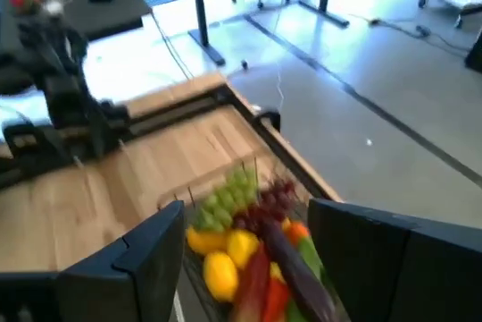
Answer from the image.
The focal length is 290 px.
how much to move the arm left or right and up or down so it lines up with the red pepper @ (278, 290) Relative to where the gripper currently aims, the red pepper @ (278, 290) lies 0.066 m to the right and 0.243 m down.
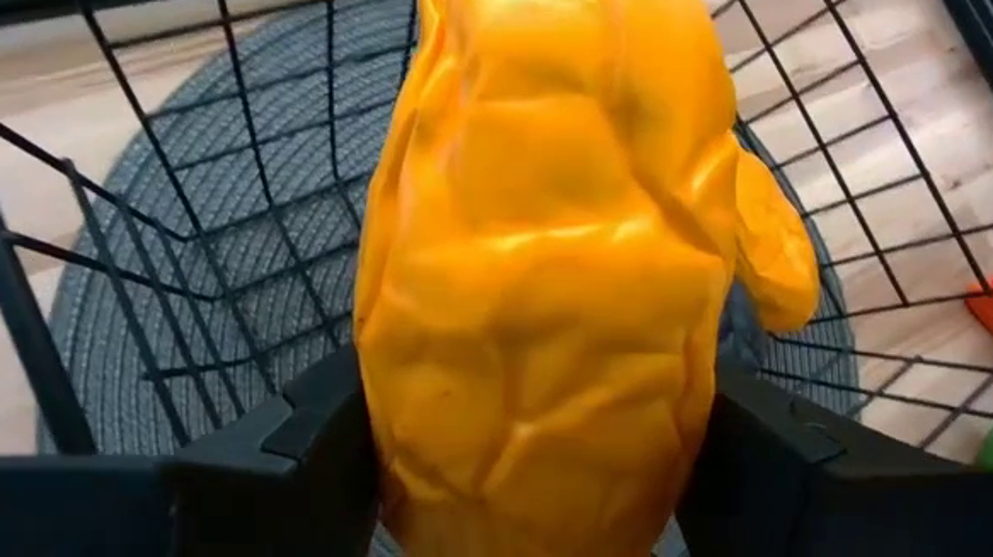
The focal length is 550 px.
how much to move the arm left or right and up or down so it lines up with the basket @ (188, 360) Relative to where the gripper currently aims, the basket lies 0.112 m to the left and 0.046 m down.
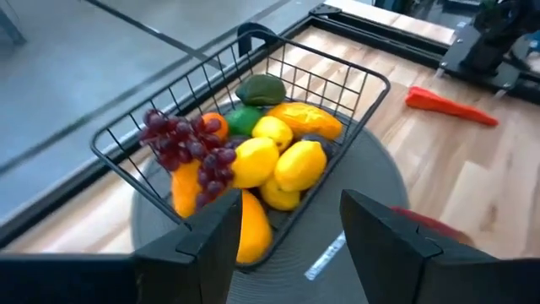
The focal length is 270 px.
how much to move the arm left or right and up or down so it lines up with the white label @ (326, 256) Relative to where the gripper currently aims, the white label @ (326, 256) lies 0.054 m to the right and 0.165 m down.
